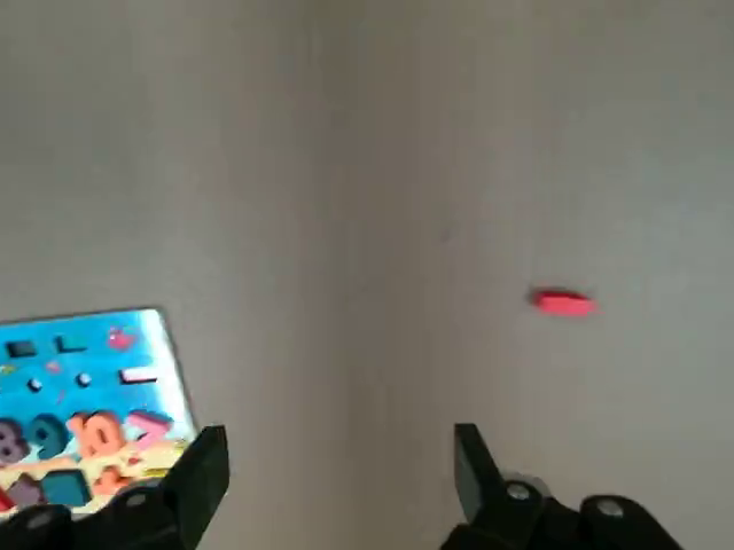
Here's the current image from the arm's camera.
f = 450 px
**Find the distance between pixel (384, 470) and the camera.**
I'd say 353 mm.

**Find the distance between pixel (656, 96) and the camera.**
I'd say 266 mm.

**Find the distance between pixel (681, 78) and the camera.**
I'd say 262 mm.

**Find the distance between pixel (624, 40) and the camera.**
I'd say 261 mm.

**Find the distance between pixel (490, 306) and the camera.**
I'd say 310 mm.

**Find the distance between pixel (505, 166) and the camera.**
I'd say 286 mm.

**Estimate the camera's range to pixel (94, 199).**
Depth: 323 mm.

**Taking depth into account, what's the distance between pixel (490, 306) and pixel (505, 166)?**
They're about 95 mm apart.

